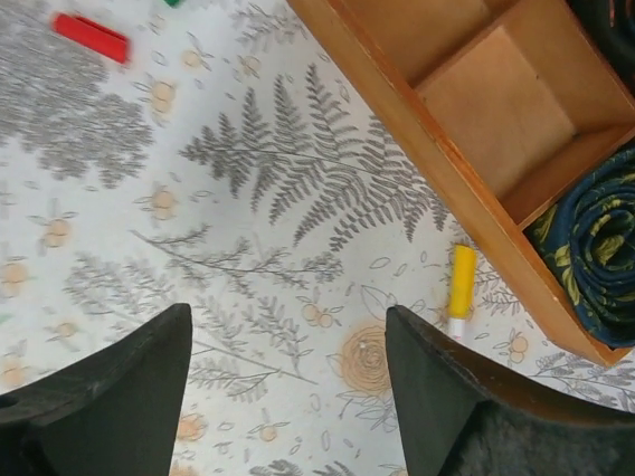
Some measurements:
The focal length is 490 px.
gripper to the yellow cap at <465, 258>: go left or go right?
Answer:
I'm going with right.
After a 5 centimeters push forward along its pointing axis, is the end effector still shy of the yellow cap at <465, 258>? Yes or no?
Answer:
yes
